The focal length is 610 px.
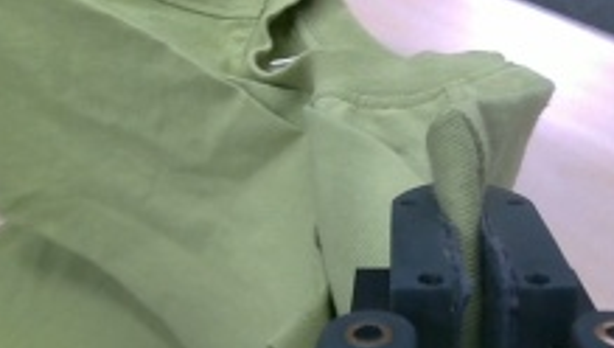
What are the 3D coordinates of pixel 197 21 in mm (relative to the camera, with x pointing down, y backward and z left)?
(-68, -288, 47)

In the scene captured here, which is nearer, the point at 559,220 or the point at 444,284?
the point at 444,284

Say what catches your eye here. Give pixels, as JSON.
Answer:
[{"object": "shirt", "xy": [133, 186]}]

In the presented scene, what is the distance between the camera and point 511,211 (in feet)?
0.327

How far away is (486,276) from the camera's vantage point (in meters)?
0.088

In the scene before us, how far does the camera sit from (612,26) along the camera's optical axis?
1.292m

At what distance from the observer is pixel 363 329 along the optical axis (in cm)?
7.3

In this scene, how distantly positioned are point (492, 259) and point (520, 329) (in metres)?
0.014

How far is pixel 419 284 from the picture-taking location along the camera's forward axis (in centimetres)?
7.8

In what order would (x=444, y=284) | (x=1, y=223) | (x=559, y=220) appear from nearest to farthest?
(x=444, y=284) < (x=559, y=220) < (x=1, y=223)

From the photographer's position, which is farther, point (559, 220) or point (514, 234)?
point (559, 220)

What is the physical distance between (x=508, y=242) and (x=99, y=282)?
1.001 feet

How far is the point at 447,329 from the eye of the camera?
0.077 m

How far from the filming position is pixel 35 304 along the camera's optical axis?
35.3cm

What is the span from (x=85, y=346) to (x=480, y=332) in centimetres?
28.0

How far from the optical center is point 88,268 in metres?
0.362

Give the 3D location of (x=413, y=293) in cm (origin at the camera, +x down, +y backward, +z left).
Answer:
(1.5, -7.8, -1.4)

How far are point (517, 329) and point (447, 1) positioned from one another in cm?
40.6
